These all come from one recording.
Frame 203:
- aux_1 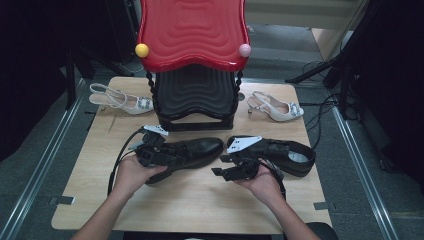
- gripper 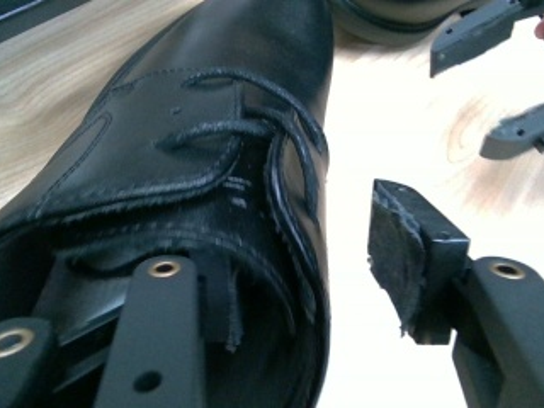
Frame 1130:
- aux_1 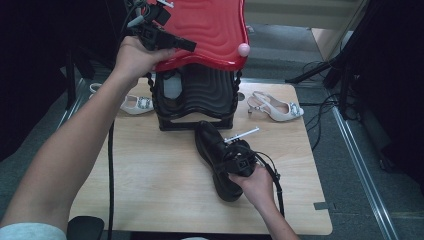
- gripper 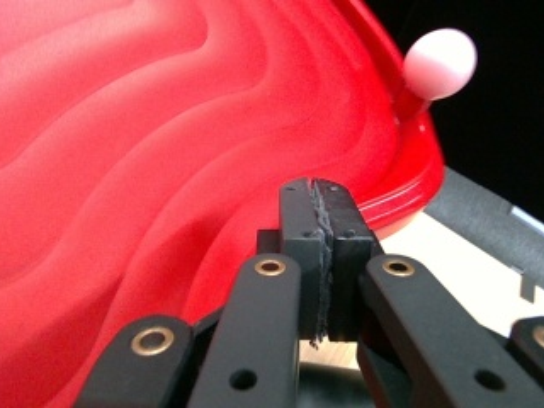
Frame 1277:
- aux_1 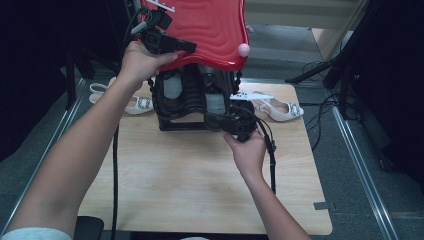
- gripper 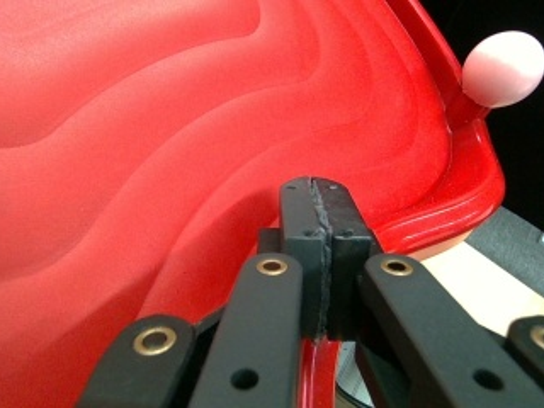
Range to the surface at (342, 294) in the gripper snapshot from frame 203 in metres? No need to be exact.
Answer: 0.20
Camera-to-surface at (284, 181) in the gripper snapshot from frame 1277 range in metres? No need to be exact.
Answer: 0.11
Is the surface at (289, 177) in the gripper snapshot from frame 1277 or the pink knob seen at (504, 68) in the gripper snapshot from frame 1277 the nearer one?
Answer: surface at (289, 177) in the gripper snapshot from frame 1277
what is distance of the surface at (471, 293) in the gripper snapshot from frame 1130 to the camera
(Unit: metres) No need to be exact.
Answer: 0.53
